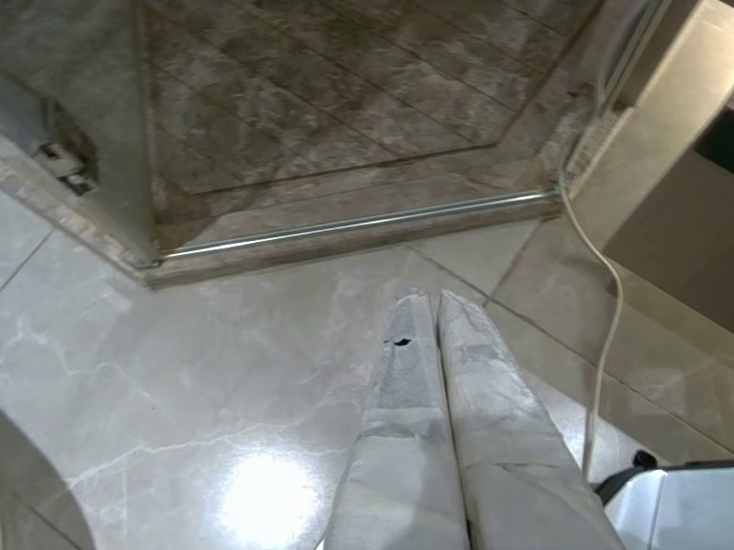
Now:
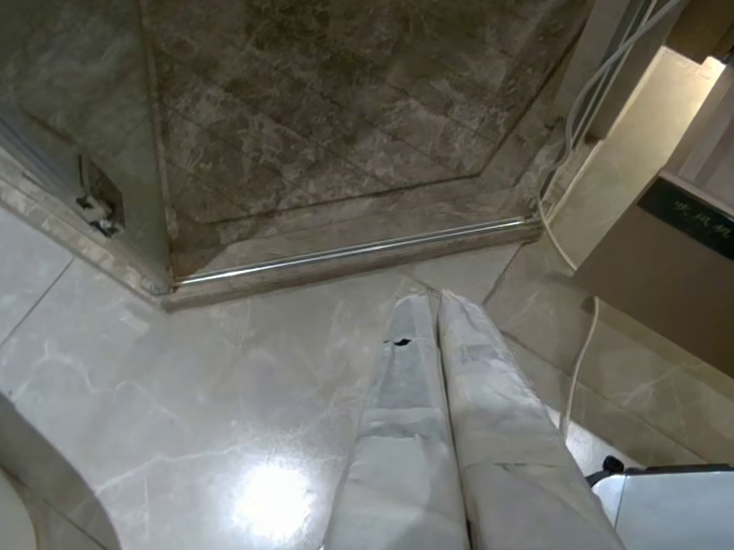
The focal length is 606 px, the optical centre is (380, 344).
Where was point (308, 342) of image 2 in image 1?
[306, 324]
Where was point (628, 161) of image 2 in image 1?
[658, 132]
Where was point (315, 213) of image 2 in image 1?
[316, 184]
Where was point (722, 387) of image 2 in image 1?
out of view
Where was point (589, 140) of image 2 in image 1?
[617, 108]
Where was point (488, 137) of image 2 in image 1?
[506, 104]
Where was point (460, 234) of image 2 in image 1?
[475, 208]
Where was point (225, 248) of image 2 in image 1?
[217, 219]
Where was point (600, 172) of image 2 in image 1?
[628, 144]
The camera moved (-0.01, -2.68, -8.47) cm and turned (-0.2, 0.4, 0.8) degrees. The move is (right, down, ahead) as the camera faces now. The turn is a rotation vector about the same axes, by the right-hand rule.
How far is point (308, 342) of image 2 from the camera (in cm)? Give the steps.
In image 1: (306, 324)
Lens distortion: small
With the camera's turn undone = (306, 324) rotated by (0.2, -0.4, -0.8) degrees = (301, 323)
Parallax in y = 323 - 342 = -19 px
Pixels from centre = 323 - 344 = -21 px
Depth = (focal length * move down - pixels from centre * move ahead) / parallax = (606 * (-2.68) - (-21) * (-8.47)) / (-19) = (-1624.08 - 177.87) / (-19) = -1801.95 / (-19) = 94.8 cm
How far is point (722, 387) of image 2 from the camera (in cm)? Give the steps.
In image 1: out of view, so can't triangulate
Depth by eye ~ 92.1 cm
